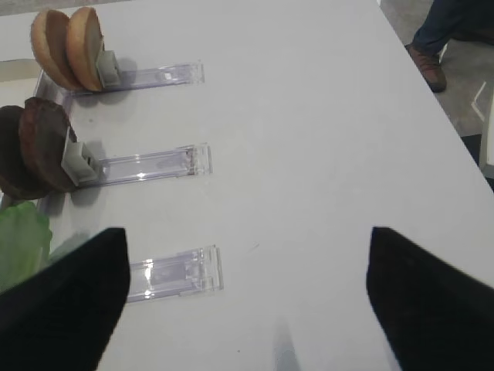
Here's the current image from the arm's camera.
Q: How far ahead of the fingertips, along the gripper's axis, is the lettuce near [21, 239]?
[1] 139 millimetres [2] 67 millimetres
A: [1]
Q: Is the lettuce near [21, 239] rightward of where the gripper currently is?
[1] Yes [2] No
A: [2]
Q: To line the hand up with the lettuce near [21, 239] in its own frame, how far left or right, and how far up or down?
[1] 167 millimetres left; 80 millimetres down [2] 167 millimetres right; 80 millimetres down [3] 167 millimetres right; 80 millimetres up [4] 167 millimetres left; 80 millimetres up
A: [1]
